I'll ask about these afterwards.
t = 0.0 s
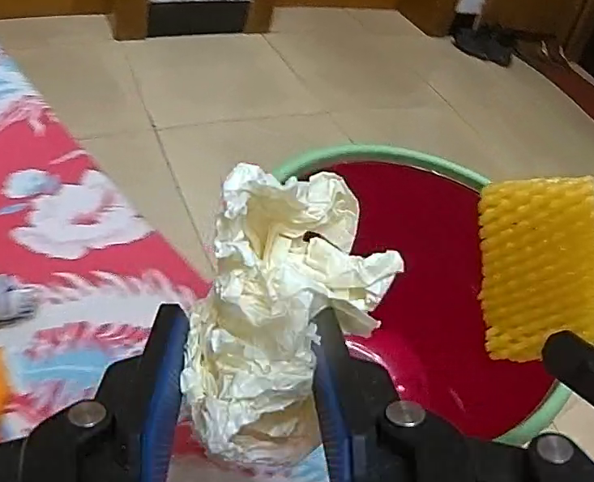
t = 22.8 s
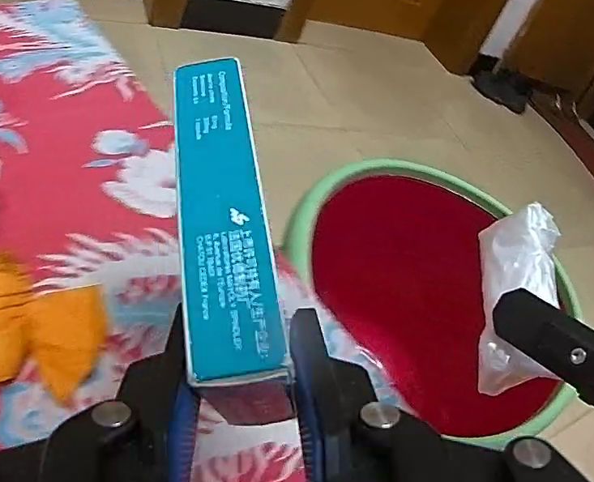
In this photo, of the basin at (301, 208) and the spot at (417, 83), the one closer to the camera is the basin at (301, 208).
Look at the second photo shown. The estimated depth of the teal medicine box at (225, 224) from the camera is 10.5 centimetres.
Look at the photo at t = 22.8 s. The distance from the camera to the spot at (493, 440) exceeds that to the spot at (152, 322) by 6.0 centimetres.
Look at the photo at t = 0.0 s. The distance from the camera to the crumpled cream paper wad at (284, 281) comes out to 11.6 centimetres.
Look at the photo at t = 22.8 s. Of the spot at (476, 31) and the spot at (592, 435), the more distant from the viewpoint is the spot at (476, 31).
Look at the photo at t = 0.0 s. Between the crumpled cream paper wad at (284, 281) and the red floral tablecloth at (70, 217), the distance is 17.1 centimetres.
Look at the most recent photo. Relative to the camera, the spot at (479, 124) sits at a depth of 182.9 centimetres.
